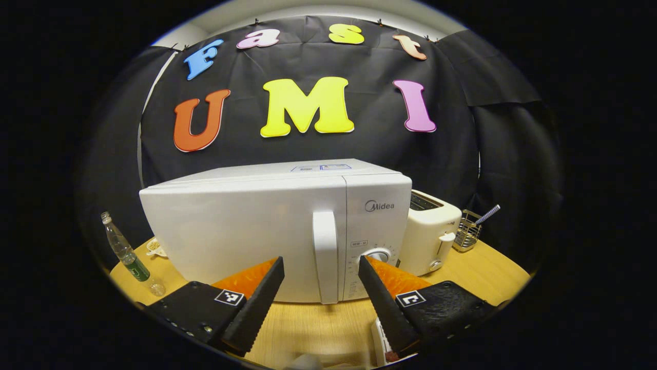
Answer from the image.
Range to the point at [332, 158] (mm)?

The camera is 570 mm from the point at [332, 158].

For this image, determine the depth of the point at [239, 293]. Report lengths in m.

Depth: 0.064 m.

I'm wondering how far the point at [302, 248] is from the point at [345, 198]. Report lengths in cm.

They're about 7.5 cm apart.

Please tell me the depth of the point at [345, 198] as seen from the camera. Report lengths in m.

Looks like 0.142 m.

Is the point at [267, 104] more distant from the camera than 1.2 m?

No.

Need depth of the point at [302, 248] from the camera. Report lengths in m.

The point at [302, 248] sits about 0.157 m away.

